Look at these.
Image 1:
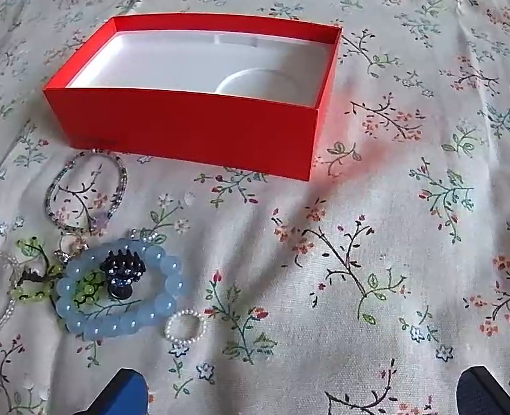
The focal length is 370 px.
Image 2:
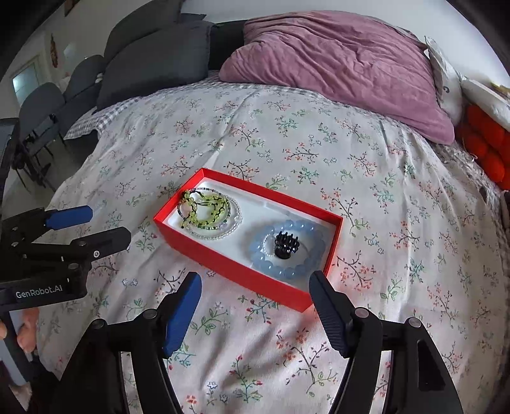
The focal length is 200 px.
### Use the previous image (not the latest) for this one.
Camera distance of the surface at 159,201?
218 millimetres.

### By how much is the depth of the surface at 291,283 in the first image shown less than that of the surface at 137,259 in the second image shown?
33 millimetres.

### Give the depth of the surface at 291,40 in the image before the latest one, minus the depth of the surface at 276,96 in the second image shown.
-154 millimetres.

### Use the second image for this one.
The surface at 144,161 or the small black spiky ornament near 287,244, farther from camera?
The surface at 144,161.

